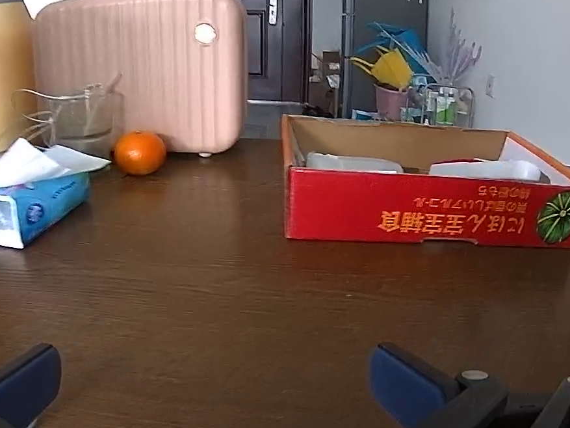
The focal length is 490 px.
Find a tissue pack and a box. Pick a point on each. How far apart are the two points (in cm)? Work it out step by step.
Tissue pack: at (15, 215), depth: about 42.4 cm
Box: at (412, 207), depth: about 42.0 cm
Difference across the image: about 36.5 cm
Depth difference = 42.4 - 42.0 = 0.4 cm
Distance = sqrt(difference across the image^2 + depth difference^2) = sqrt(36.5^2 + 0.4^2) = 36.5 cm
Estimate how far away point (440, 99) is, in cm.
189.9
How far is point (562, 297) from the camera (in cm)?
34.1
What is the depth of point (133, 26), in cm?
60.5
